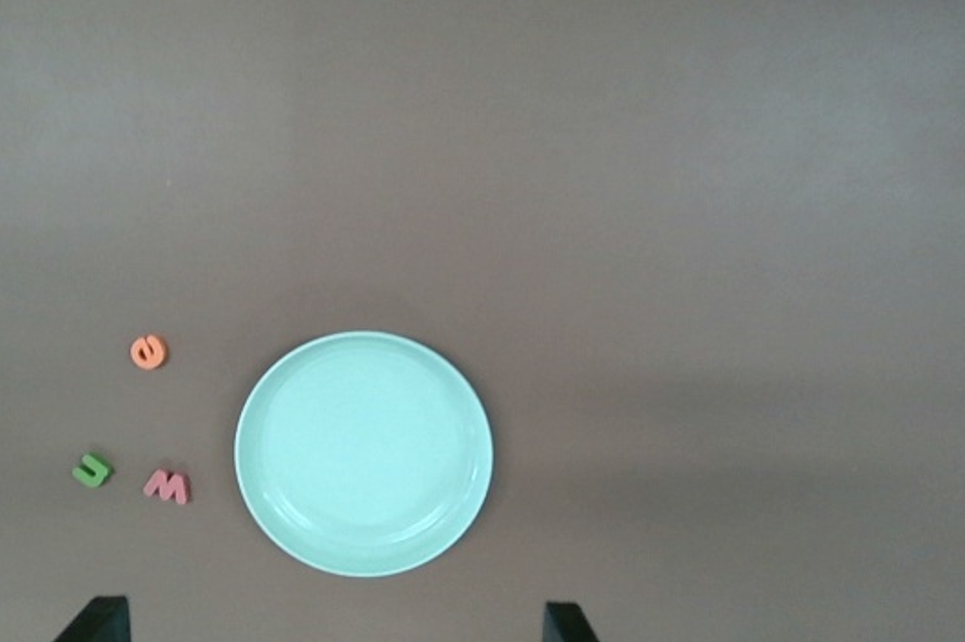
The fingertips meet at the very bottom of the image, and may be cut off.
1. Moving forward 20 centimeters along where it's aimed, does the hand stay short of the blue plate at x=361, y=436? (yes/no)
yes
